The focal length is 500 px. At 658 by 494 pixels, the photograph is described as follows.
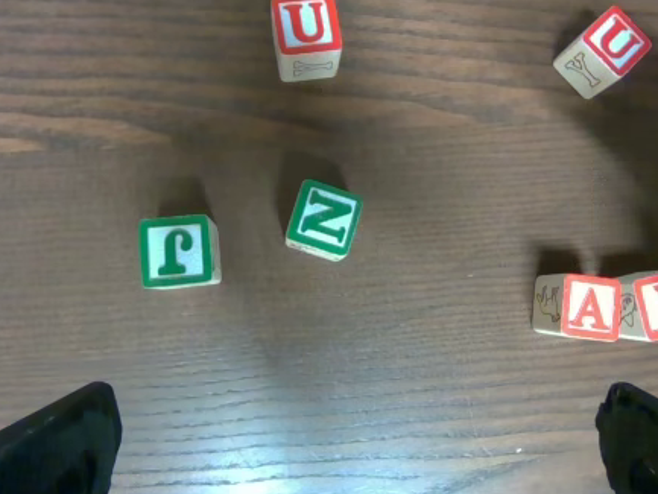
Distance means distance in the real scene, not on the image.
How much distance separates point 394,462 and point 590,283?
0.130 meters

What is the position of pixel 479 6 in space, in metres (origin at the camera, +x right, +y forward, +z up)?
(0.086, 0.274, 0.137)

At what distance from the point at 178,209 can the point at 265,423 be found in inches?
4.46

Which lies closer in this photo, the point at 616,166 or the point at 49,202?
the point at 49,202

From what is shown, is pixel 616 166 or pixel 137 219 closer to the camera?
pixel 137 219

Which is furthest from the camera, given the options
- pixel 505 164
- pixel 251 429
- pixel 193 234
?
pixel 505 164

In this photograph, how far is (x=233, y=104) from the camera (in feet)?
0.843

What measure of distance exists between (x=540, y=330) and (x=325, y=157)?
143 millimetres

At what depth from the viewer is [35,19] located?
0.832ft

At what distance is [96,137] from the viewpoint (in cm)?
25.0

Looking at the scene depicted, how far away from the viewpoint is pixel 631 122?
0.275m

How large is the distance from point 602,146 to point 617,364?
12.1cm

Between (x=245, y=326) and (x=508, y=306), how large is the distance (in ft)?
0.449

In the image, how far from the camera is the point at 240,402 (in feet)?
0.795

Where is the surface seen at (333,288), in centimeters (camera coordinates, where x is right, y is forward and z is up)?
(0.3, 25.2, -2.1)

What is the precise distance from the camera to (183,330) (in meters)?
0.244

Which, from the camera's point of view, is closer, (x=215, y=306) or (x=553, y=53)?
(x=215, y=306)

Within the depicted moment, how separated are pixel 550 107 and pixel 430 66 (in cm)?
7.2

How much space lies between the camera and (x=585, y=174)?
0.882ft

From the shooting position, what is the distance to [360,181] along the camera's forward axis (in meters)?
0.258

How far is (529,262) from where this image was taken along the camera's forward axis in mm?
261

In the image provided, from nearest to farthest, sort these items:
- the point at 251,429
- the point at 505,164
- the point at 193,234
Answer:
the point at 193,234, the point at 251,429, the point at 505,164

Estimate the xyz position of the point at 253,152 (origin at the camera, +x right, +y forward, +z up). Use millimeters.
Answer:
(-39, 255, 48)
